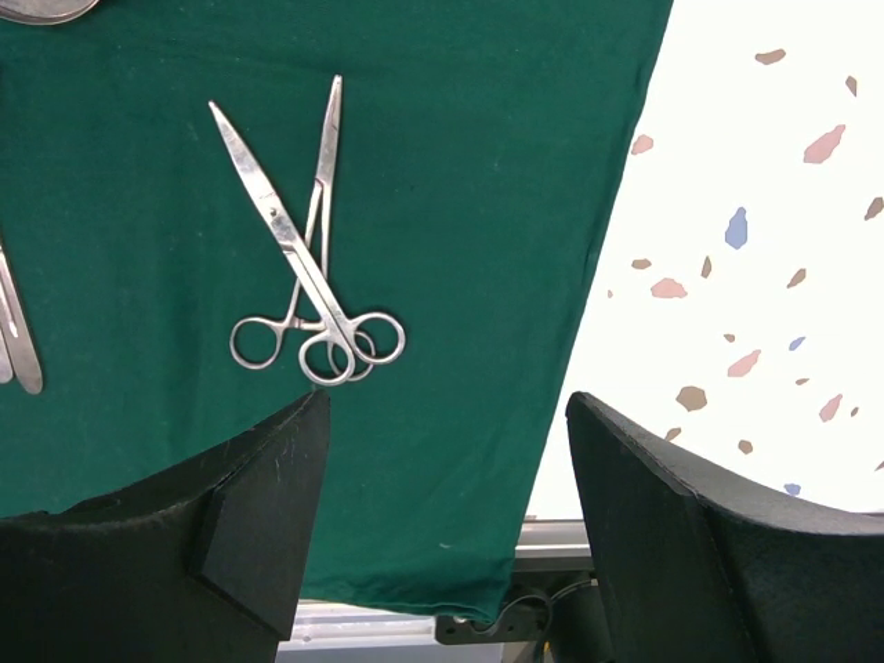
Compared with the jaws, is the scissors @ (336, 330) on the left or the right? left
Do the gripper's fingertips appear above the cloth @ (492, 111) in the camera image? no
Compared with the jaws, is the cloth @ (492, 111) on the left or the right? right
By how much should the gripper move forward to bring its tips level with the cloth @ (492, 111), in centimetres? 14 centimetres
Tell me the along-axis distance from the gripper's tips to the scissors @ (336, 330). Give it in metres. 0.09 metres
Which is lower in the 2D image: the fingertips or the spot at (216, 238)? the fingertips
